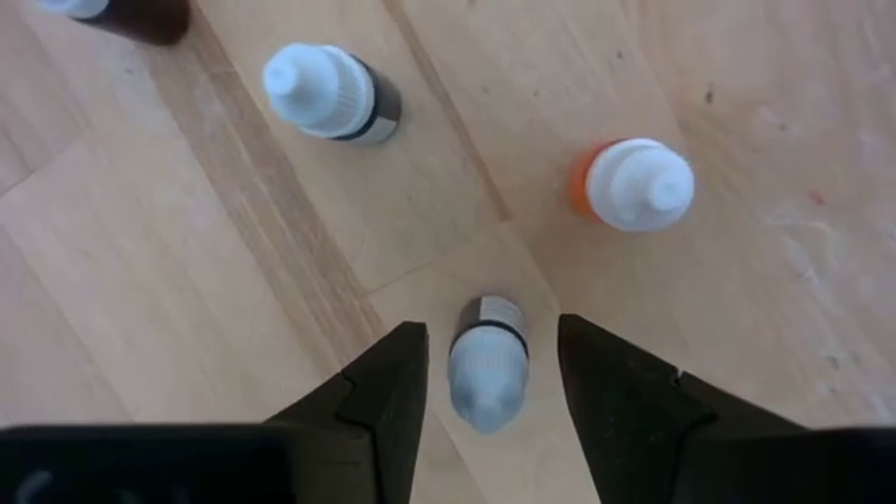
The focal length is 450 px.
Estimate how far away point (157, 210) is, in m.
0.134
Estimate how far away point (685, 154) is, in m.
0.112
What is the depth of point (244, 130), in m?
0.126
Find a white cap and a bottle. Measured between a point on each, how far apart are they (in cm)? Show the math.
White cap: pixel (639, 184), depth ≈ 7.6 cm
Bottle: pixel (331, 97), depth ≈ 8.0 cm
Offset in the image plane ≈ 5.6 cm
Depth offset = 8.0 - 7.6 = 0.4 cm
Distance = √(offset in the image plane² + depth offset²) = √(5.6² + 0.4²) = 5.6 cm
